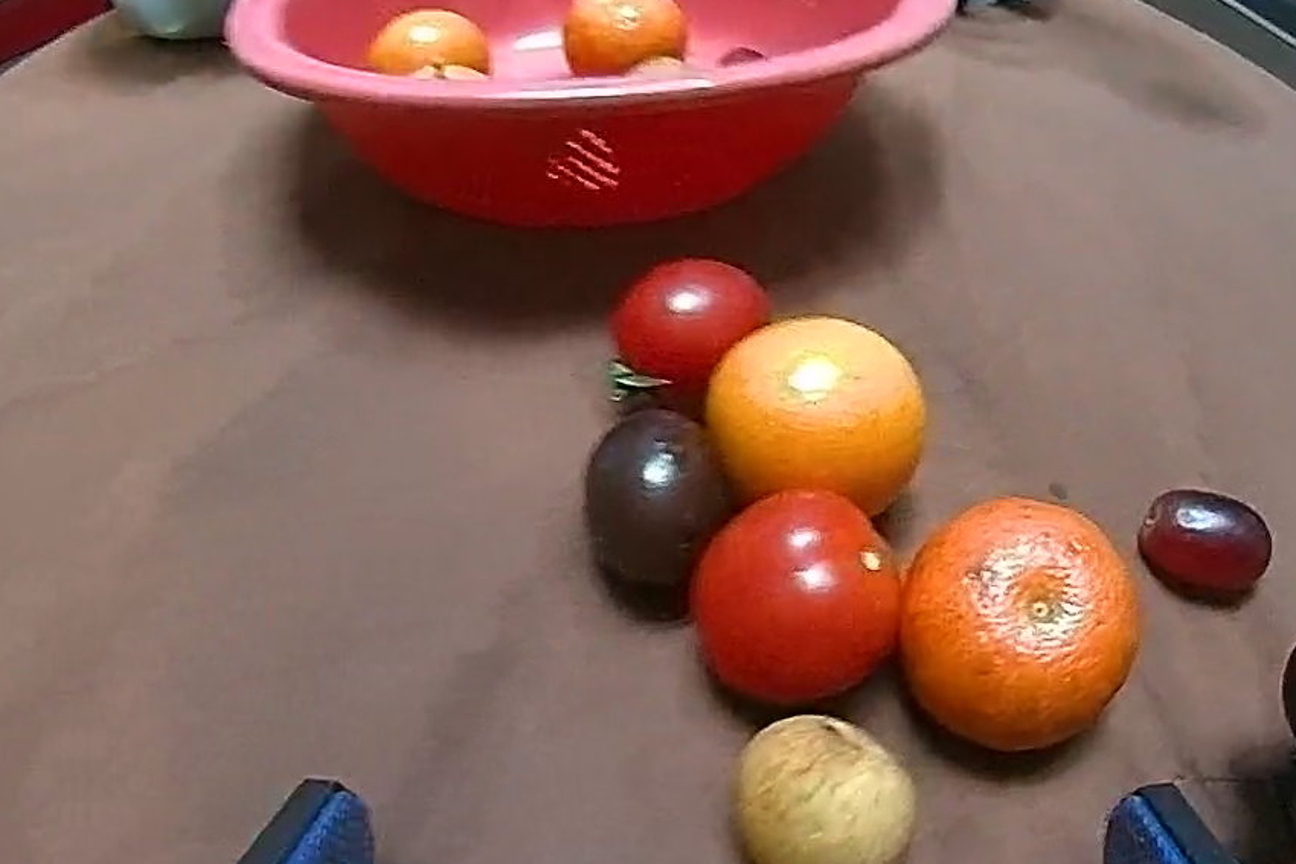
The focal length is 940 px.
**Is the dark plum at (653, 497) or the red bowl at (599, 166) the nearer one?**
The dark plum.

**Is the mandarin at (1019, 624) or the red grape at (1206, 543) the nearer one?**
The mandarin.

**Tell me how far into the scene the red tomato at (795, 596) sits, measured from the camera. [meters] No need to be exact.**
Approx. 0.13 m.

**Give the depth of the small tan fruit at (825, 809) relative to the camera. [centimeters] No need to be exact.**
Approx. 12 cm.

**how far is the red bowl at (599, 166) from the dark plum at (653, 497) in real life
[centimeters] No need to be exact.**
Approx. 9 cm.

